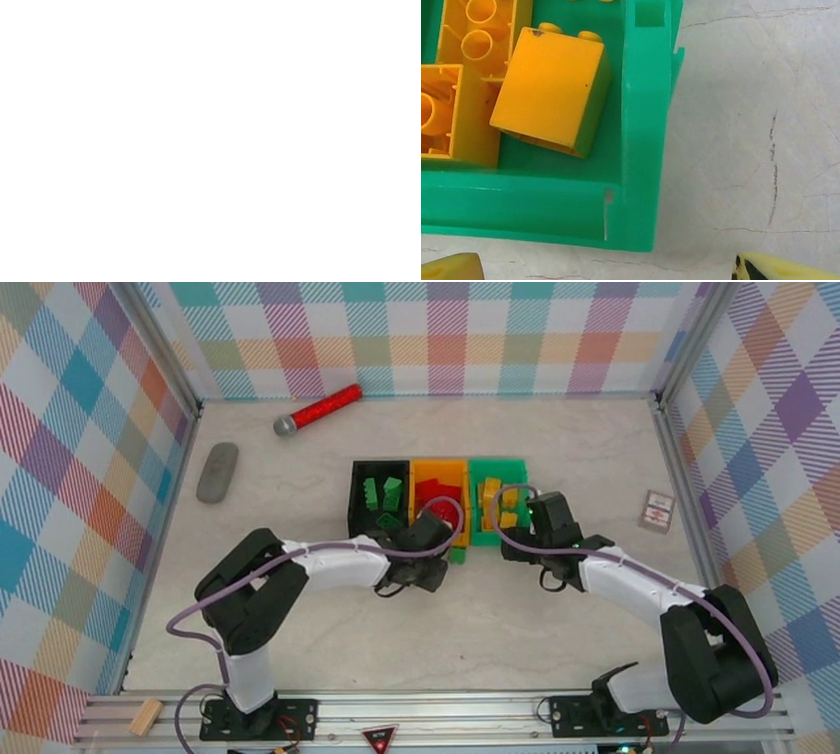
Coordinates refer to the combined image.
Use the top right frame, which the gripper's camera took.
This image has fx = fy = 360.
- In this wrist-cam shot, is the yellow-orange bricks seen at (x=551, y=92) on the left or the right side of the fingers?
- Left, judging by the image.
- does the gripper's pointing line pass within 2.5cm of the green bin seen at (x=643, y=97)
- No
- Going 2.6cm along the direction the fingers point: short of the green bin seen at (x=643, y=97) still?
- No
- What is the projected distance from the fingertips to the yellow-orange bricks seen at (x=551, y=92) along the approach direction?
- 51mm from the fingertips.
